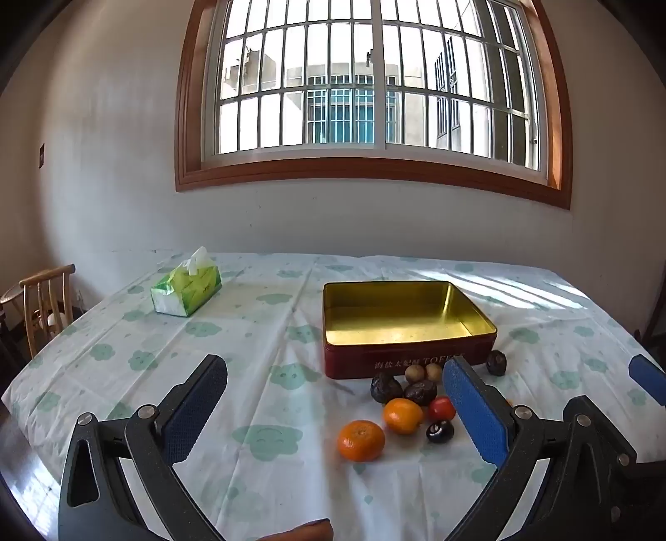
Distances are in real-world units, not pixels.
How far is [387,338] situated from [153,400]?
33.8 centimetres

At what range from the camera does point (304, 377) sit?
11.67 inches

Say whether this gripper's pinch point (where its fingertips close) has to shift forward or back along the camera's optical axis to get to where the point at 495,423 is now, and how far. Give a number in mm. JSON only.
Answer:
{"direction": "back", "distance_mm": 70}

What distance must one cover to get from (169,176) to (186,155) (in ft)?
0.398

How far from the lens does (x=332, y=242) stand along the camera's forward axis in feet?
2.752

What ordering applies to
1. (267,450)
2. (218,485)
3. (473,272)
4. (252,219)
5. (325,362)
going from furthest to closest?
(252,219)
(473,272)
(325,362)
(267,450)
(218,485)

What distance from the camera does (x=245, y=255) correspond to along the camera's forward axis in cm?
71.7

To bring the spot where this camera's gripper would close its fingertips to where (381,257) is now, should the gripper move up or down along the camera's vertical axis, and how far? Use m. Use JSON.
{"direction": "up", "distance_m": 0.103}

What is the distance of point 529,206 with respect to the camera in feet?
2.262

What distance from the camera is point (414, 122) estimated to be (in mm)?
840

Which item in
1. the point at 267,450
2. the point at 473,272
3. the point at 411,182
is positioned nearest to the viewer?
the point at 267,450

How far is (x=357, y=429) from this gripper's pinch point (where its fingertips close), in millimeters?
119

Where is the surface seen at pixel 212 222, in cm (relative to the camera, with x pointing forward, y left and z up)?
(86.2, 45.8, 22.2)

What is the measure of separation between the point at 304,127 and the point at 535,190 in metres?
0.919

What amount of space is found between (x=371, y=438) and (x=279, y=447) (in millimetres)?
88

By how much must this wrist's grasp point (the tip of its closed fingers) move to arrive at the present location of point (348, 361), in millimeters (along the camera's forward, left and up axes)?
(155, -15, -56)

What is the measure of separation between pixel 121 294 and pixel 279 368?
1.650ft

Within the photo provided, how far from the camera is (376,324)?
0.407 m

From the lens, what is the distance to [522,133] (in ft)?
2.484

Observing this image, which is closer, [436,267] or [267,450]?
[267,450]

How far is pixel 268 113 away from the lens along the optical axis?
0.887 meters

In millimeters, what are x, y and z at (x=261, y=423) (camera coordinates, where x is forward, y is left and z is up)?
(229, 76, -146)

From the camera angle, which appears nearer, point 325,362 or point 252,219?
point 325,362

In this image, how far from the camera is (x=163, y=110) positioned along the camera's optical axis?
0.695 m

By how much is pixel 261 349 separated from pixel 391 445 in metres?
0.220

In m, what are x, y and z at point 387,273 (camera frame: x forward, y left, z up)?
(0.608, -0.127, 0.021)

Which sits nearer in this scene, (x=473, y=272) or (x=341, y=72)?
(x=473, y=272)
